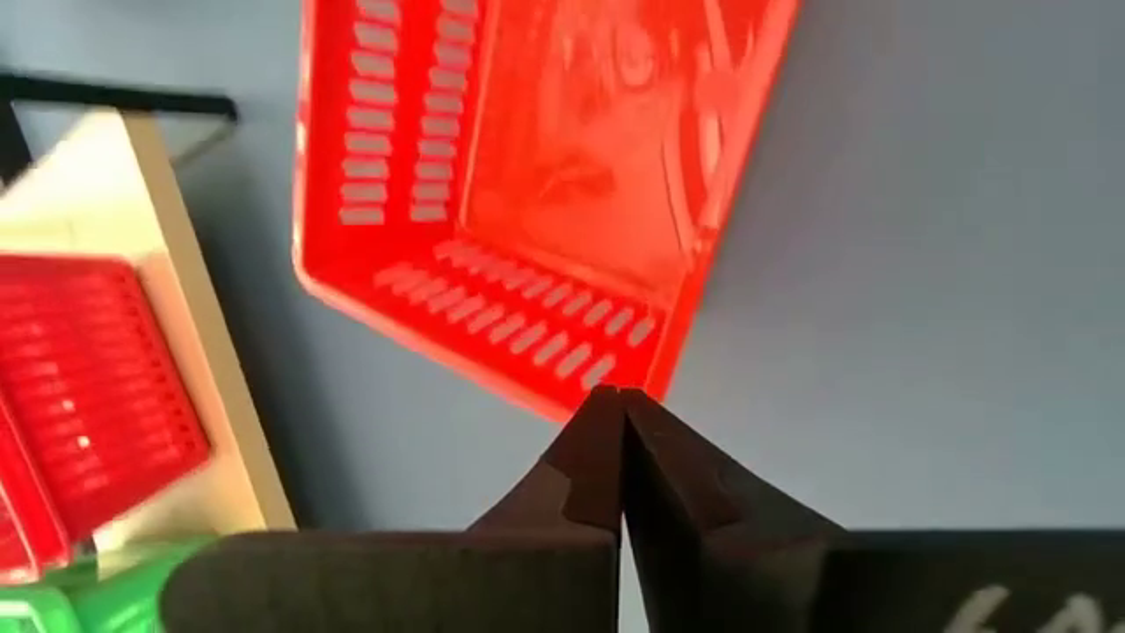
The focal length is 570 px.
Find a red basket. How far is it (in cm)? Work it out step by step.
Position in the image: (102, 438)
Edges: (104, 261), (104, 523)
Span in the image = 523 - 261 = 262 px
True span ≈ 9.9 cm
Distance from the camera = focal length * true span / span in the image = 570 * 9.9 / 262 = 21.5 cm
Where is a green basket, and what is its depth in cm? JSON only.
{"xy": [95, 596], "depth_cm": 20.6}
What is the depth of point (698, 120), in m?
0.159
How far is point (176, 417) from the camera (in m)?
0.230
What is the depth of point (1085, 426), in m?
0.135
